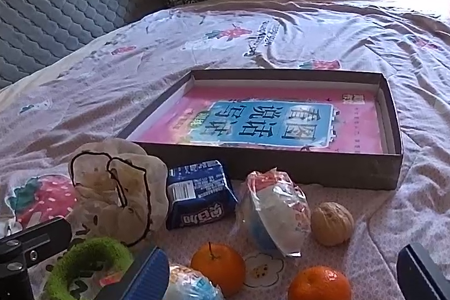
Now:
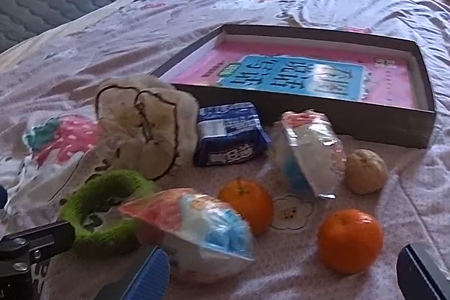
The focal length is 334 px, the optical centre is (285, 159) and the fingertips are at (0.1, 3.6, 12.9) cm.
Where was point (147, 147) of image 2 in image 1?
[122, 213]
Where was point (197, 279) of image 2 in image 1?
out of view
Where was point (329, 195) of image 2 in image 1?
[296, 254]
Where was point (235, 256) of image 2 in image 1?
out of view
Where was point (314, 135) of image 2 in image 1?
[278, 197]
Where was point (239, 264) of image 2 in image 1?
out of view
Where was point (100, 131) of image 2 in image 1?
[77, 195]
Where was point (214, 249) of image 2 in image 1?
out of view
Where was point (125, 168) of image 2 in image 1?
[104, 234]
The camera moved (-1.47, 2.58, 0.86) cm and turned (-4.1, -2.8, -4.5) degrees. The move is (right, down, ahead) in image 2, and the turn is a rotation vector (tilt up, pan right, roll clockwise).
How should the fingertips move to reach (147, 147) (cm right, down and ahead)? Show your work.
Same point in image 1: (122, 213)
Lens distortion: too large to triangulate
Depth by eye ≈ 24.8 cm
Right of the camera ≈ -10.9 cm
Down from the camera ≈ -0.9 cm
From the fingertips = (right, down, depth) - fingertips = (-10.9, -0.9, 24.8) - (0.1, 3.6, 12.9) = (-11.0, -4.5, 11.9) cm
If I closed now, would that point be between the fingertips? no
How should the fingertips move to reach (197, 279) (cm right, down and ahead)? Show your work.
Same point in image 1: out of view, so can't triangulate
Depth by eye ≈ 16.6 cm
Right of the camera ≈ -4.7 cm
Down from the camera ≈ 6.4 cm
From the fingertips = (right, down, depth) - fingertips = (-4.7, 6.4, 16.6) - (0.1, 3.6, 12.9) = (-4.8, 2.8, 3.7) cm
If I closed now, would that point be between the fingertips? no
